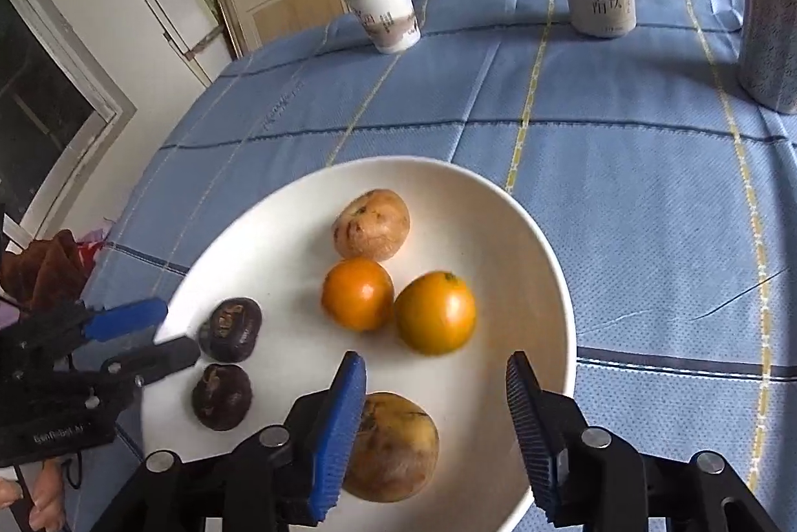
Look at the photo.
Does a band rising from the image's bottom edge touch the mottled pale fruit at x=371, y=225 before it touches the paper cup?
yes

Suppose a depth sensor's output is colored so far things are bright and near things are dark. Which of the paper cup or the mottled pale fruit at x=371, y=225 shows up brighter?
the paper cup

